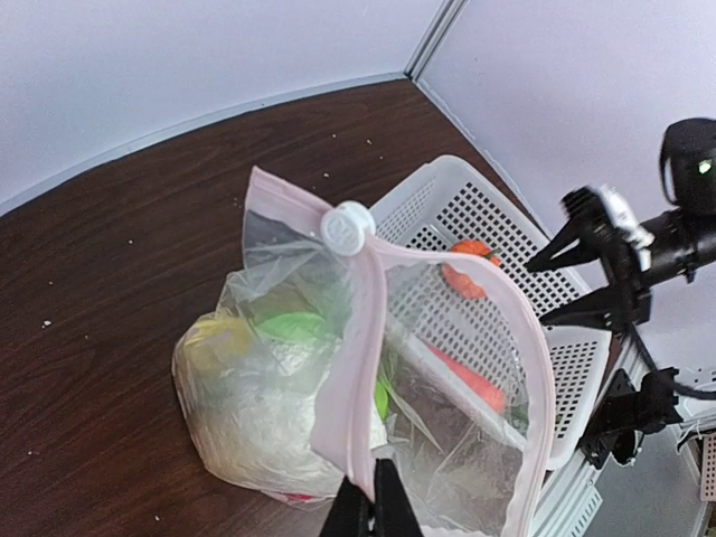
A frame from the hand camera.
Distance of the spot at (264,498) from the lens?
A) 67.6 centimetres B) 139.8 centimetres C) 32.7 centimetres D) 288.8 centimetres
C) 32.7 centimetres

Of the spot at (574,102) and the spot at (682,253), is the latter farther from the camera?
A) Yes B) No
B) No

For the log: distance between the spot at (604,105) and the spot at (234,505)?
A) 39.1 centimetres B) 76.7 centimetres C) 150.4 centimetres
B) 76.7 centimetres

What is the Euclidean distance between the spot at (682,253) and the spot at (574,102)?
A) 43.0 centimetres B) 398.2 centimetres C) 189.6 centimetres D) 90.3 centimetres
A) 43.0 centimetres

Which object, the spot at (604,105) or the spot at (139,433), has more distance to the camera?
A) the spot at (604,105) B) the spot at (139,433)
A) the spot at (604,105)

